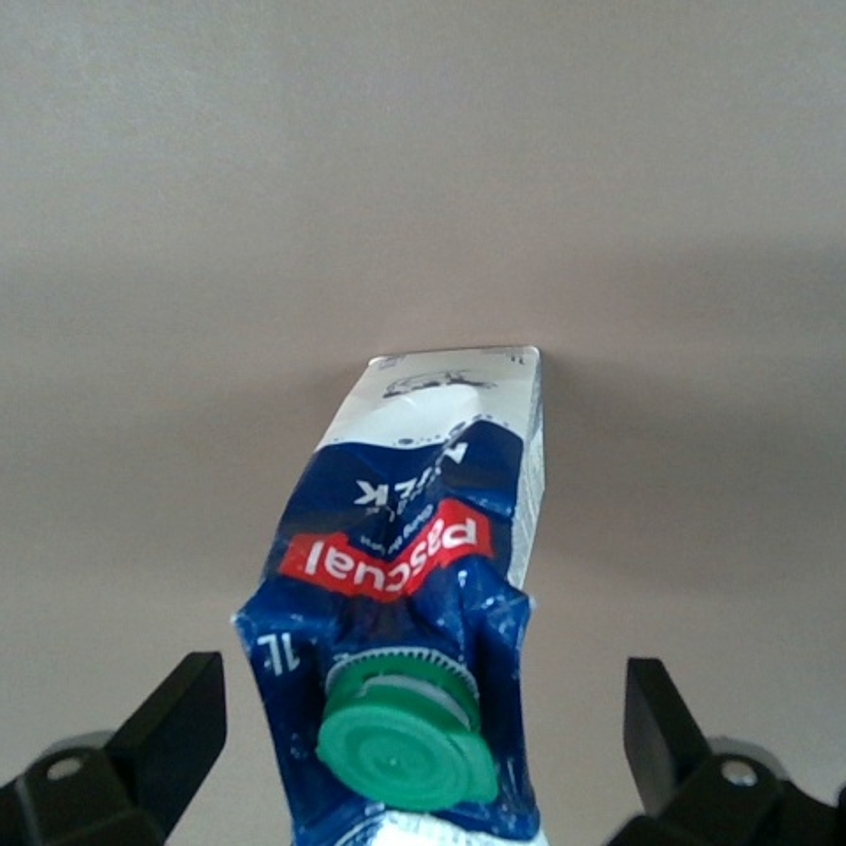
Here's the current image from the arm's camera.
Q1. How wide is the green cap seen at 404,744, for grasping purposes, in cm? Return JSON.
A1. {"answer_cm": 3.1}

